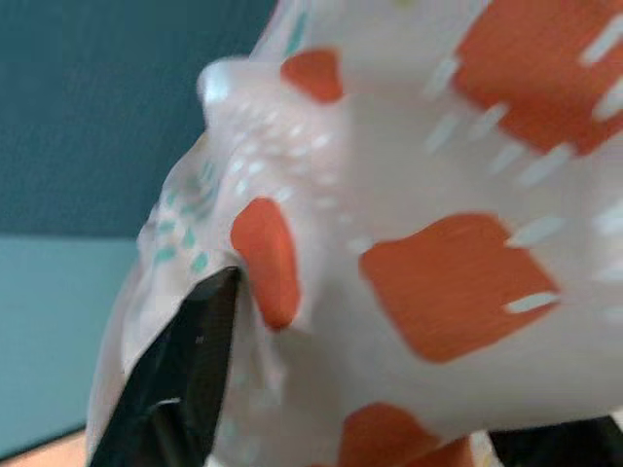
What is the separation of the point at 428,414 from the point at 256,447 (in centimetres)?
4.7

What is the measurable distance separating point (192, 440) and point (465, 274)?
5.8cm

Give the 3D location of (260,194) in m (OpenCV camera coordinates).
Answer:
(-0.013, -0.009, 0.103)

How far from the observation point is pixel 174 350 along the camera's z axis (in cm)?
7.7

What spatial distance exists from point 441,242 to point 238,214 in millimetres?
56

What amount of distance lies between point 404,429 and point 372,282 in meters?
0.027

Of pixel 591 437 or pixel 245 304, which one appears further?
pixel 245 304

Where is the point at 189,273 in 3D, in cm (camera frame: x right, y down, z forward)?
(-4.1, 1.5, 13.1)

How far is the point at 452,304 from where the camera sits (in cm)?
6.7

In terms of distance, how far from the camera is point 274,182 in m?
0.102

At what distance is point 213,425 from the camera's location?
80 mm

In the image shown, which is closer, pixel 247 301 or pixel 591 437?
pixel 591 437

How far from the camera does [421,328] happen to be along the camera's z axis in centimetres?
6.8

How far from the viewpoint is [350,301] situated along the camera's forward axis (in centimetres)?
7.8

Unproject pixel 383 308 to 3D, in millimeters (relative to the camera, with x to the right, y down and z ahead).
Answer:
(13, 15, 73)

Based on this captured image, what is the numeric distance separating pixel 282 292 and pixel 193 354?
0.081 feet

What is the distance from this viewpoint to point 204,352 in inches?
3.13

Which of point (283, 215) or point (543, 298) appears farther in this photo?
point (283, 215)

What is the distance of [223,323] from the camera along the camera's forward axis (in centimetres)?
8.8

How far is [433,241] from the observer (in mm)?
73
